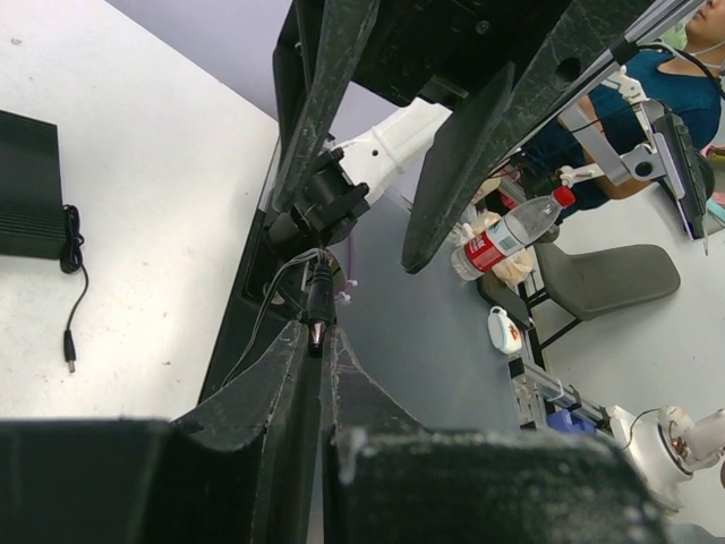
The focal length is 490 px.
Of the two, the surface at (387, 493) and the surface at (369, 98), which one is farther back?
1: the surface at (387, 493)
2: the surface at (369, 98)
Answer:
2
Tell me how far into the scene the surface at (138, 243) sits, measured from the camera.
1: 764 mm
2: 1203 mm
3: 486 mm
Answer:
3
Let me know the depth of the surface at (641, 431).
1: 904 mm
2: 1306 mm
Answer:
1
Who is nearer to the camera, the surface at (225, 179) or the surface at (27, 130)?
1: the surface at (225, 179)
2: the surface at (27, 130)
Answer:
2
